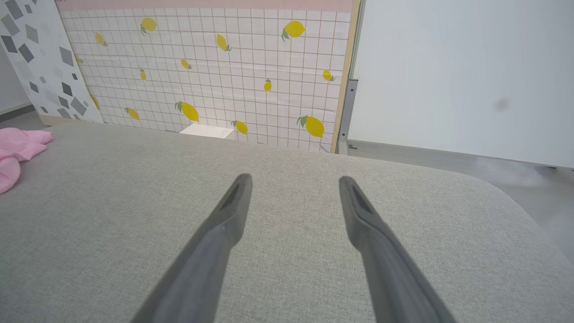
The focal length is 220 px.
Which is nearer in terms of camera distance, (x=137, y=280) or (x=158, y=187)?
(x=137, y=280)

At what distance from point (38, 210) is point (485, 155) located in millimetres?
1399

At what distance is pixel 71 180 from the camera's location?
337 mm

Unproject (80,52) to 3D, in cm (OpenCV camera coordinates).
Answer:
(-96.9, -50.6, 99.4)

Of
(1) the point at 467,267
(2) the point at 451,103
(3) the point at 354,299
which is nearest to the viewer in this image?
(3) the point at 354,299

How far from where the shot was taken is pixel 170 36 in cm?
86.3

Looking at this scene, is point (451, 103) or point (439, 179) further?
point (451, 103)

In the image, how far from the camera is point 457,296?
0.216m

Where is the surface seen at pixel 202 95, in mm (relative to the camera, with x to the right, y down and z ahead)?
(-375, -284, 973)

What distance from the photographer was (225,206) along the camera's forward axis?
3.40 inches

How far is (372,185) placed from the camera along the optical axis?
35.7 cm

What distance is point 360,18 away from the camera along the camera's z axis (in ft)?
2.410

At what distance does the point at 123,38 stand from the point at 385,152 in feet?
4.173

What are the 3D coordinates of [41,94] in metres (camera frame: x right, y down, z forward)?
(-1.429, -0.382, 1.214)

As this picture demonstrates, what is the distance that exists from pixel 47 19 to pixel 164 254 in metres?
1.399

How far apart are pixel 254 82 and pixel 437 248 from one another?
81.4 cm

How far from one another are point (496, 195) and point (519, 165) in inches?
35.29

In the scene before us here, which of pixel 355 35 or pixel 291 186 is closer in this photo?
pixel 291 186

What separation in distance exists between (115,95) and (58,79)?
0.373m

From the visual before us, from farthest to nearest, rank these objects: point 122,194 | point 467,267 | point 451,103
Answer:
point 451,103
point 122,194
point 467,267

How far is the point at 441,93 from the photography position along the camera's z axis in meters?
0.878

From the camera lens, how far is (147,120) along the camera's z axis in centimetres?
112.4

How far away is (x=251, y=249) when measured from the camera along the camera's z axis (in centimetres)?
25.0
